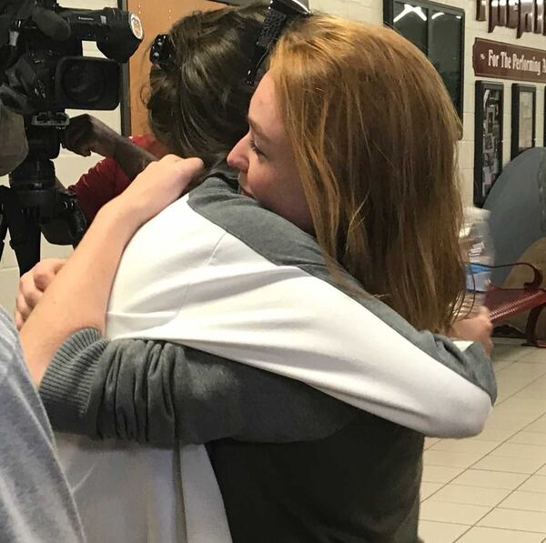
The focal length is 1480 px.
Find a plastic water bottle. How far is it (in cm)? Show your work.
Location: (476, 259)
Endpoints: (474, 316), (478, 207)
Span in pixels = sqrt((478 - 474)^2 + (316 - 207)^2) = 109 px
Physical span: about 18.5 cm
Depth = focal length * physical span / span in pixels = 1480 * 18.5 / 109 = 251.2 cm
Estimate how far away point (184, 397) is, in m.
1.957
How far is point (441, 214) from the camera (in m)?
2.109
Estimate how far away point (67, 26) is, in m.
2.469
